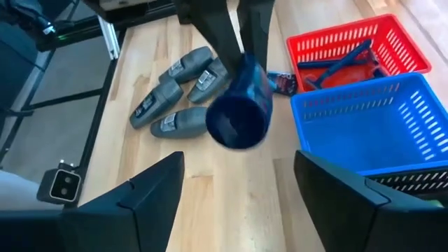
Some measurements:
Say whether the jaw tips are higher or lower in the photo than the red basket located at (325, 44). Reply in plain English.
In the photo, the jaw tips appear lower than the red basket located at (325, 44).
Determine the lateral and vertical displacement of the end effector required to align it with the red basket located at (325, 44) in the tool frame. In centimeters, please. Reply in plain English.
Approximately 14.9 cm right and 5.0 cm up.
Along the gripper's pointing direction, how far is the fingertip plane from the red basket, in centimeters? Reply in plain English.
It's 27.9 cm.
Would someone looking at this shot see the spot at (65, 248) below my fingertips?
Yes.
